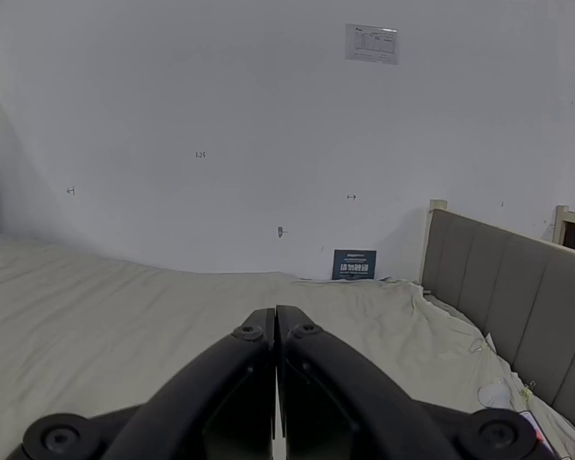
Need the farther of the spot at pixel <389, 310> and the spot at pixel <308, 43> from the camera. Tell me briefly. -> The spot at pixel <308, 43> is the farther one.
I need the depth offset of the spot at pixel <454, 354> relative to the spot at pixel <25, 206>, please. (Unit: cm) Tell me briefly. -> Close to -56.3 cm.
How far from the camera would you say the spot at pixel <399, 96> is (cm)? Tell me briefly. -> Somewhere near 111.3 cm.
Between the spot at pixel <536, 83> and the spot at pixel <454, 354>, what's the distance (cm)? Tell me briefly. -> Roughly 135.4 cm in a straight line.
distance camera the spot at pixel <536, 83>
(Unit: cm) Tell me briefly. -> Somewhere near 107.4 cm.
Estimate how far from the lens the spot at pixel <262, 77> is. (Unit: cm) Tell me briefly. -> Estimated at 109.9 cm.
